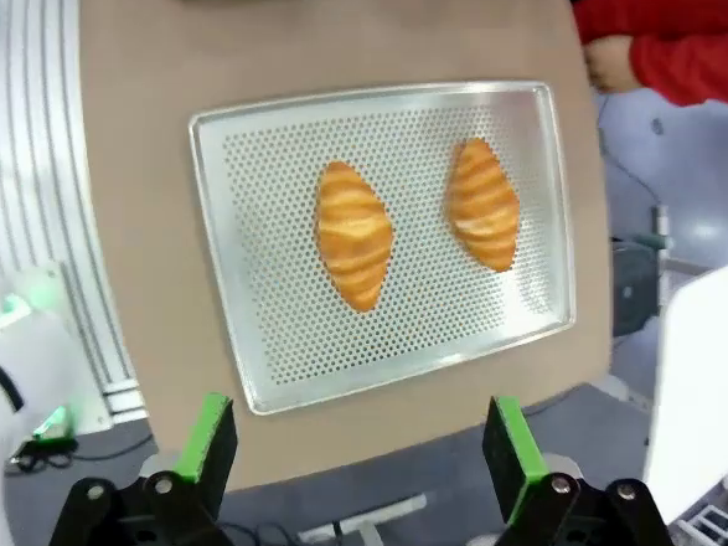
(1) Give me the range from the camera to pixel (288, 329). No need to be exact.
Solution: Looks like 45 centimetres.
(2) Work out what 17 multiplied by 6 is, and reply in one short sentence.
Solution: 17 multiplied by 6 is 102.
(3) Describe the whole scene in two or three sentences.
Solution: Two golden-brown, croissant-like pastries lie on a perforated silver tray on a brown table. Black gripper fingers with green pads reach in from the bottom edge, and a person's arm in a red sleeve is visible at the top right. Grey flooring, cables and some white equipment can be seen around the table.
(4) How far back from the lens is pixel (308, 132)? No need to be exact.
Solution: Roughly 43 centimetres.
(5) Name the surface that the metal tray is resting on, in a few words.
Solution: A plain tan-brown tabletop
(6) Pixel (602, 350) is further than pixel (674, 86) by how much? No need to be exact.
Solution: 11 centimetres more distance.
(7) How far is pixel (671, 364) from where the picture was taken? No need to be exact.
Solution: About 64 centimetres from the camera.
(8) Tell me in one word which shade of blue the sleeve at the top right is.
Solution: Red
